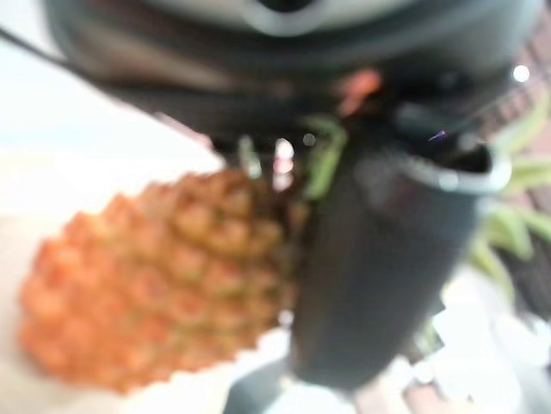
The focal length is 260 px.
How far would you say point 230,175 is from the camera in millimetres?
97

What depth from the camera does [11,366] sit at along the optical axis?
3.34 inches

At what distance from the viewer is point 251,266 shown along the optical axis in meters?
0.086

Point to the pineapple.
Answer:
(164,275)

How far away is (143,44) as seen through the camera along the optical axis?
4.4 cm

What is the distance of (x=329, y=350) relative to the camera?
2.97 inches

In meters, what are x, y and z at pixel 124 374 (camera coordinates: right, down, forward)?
(-0.058, 0.056, 0.093)

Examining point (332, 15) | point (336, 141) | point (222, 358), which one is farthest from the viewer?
point (222, 358)

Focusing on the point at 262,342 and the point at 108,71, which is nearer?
the point at 108,71

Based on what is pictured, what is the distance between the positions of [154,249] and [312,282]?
0.052m

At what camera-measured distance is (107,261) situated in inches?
3.39

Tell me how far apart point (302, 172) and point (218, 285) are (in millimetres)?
49

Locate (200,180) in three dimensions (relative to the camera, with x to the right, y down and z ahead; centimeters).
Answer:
(-3.2, -1.3, 9.6)

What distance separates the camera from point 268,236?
0.285 feet

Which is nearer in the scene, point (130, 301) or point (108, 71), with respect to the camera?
point (108, 71)

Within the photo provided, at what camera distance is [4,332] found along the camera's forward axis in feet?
0.288

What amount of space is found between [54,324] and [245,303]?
2.50 inches

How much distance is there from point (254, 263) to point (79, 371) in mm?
72
